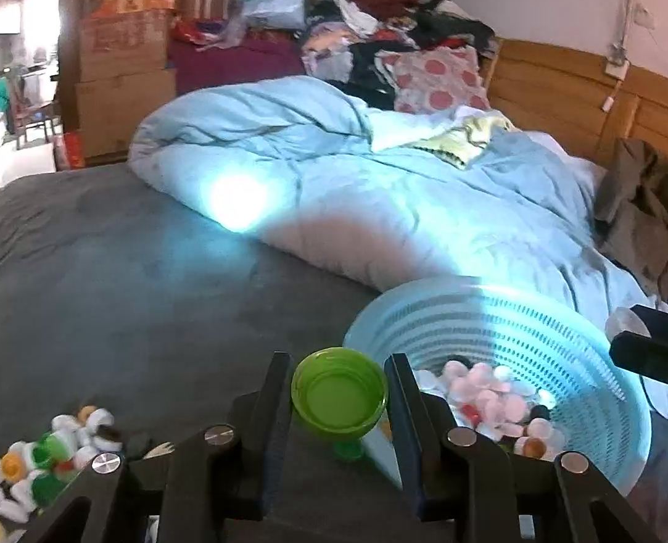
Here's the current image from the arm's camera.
| depth of the surface at (264, 3) | 135.5 centimeters |
| closer: the surface at (294, 11) or the surface at (226, 386) | the surface at (226, 386) |
| round green cap (x, y) | (340, 392) |
